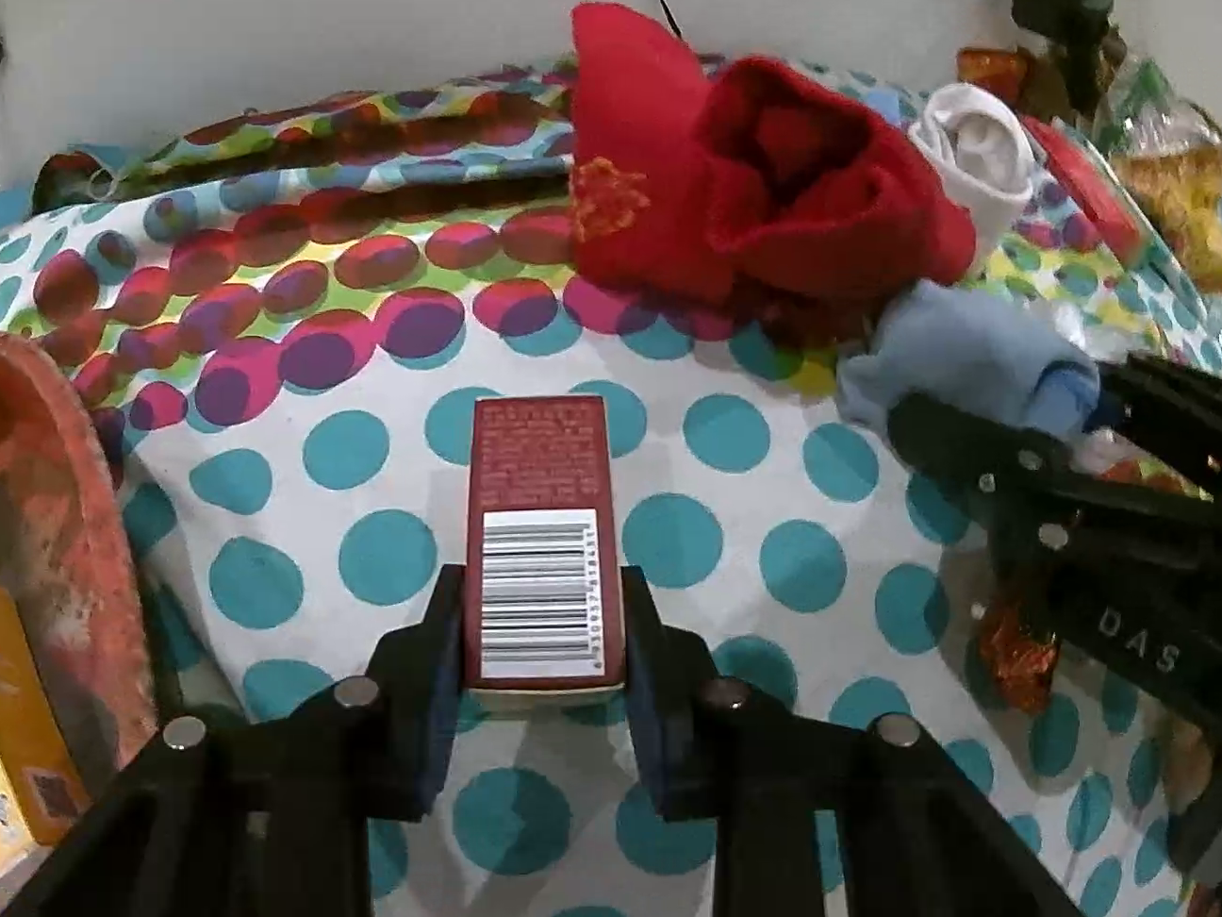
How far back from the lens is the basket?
9.9 centimeters
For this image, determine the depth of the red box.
10.5 centimeters
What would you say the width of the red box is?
2.7 centimeters
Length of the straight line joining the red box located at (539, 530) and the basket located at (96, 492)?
9.7 centimeters
